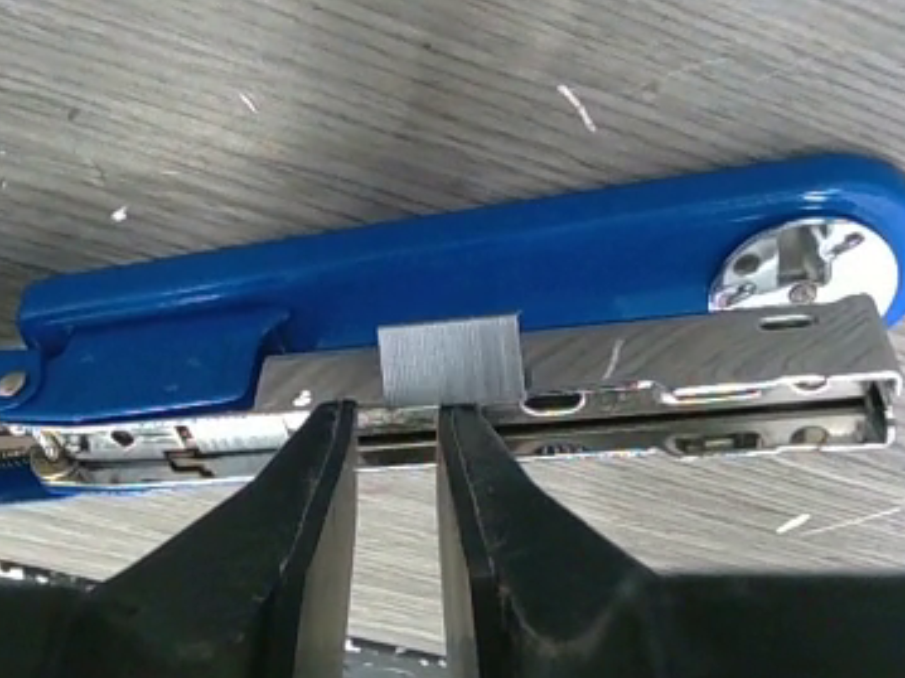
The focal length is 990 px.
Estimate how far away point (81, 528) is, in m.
0.237
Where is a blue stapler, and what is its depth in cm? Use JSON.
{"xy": [689, 318], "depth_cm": 14.4}
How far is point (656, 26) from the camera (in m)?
0.136
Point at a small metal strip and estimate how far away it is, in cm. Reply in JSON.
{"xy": [449, 359], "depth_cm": 14.2}
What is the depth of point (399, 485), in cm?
21.7
